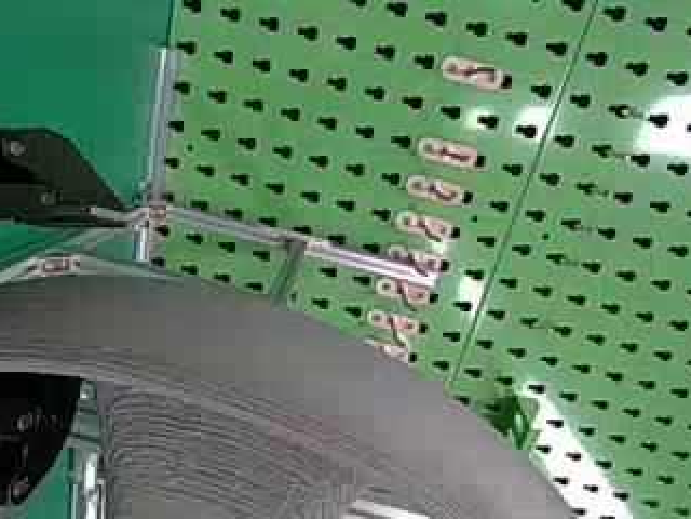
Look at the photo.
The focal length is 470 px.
From where the picture was taken, the point at (96,251) is about 52.9 cm away.
Depth comparison of the point at (201,247) and the point at (100,165): the farther is the point at (201,247).
The camera is separated from the point at (644,61) by 59.1 cm.
The range from the camera to the point at (530,282) is 66.5 cm.
From the lens, the point at (465,61) is about 59.1 cm away.
Relative to the camera, the point at (473,195) sits at a depth of 63.5 cm.
Going straight from the point at (644,61) to the point at (100,165) covers 65.5 cm.
